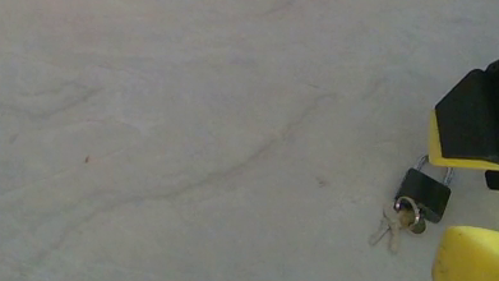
Measured at the fingertips, my distance to the lock at pixel (424, 194) is 31.8 cm.
